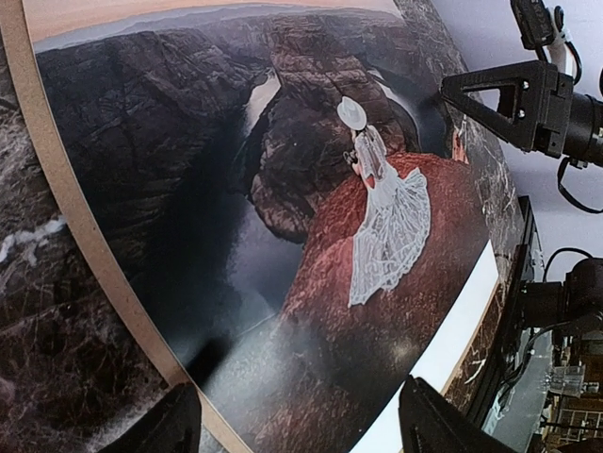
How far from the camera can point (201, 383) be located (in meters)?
0.11

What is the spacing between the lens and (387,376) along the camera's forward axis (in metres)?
0.18

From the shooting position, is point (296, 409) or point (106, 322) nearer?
point (106, 322)

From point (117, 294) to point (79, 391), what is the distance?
0.133 feet

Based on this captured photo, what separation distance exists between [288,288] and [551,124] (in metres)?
0.21

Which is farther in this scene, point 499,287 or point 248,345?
point 499,287

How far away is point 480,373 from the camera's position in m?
0.28

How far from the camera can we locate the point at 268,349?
133 mm

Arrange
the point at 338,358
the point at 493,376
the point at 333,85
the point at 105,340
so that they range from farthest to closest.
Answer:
the point at 493,376 → the point at 333,85 → the point at 338,358 → the point at 105,340

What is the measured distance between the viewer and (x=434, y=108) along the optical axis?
0.26 metres

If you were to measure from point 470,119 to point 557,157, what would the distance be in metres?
0.16

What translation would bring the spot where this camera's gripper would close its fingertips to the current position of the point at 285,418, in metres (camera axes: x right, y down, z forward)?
(-0.006, 0.034, 0.040)

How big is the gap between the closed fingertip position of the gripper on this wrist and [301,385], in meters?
0.05

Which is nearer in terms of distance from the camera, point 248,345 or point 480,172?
point 248,345

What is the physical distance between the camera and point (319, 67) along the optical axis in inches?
6.81

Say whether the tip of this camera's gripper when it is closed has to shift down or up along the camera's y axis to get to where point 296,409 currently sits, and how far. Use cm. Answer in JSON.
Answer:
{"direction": "down", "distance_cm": 3.2}

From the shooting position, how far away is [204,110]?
5.00 inches

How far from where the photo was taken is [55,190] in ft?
0.29

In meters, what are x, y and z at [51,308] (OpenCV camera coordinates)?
(-0.084, 0.028, 0.088)

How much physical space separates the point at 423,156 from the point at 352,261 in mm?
117

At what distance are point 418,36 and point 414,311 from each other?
0.27m

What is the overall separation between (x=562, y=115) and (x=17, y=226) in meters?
0.31

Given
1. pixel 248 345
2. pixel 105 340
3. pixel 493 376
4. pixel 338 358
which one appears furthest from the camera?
pixel 493 376

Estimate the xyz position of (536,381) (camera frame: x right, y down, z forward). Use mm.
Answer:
(490, 309, 472)

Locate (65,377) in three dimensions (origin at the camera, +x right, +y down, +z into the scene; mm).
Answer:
(-81, 53, 87)

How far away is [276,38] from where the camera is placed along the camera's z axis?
156 mm

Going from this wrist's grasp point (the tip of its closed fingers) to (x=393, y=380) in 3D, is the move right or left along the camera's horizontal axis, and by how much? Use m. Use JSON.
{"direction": "right", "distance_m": 0.061}
